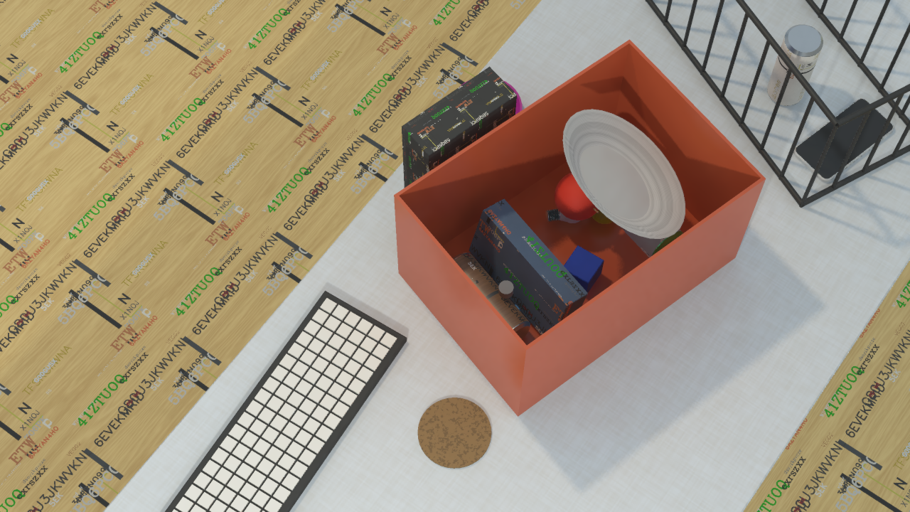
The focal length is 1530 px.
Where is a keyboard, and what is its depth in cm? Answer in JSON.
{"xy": [293, 413], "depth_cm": 197.2}
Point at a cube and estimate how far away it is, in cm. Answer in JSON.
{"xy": [584, 267], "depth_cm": 203.5}
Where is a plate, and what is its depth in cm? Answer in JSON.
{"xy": [623, 173], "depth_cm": 196.5}
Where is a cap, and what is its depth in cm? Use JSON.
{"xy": [505, 289], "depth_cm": 199.1}
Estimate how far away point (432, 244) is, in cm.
186.3
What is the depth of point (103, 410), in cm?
263.9
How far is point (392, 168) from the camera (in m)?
2.86
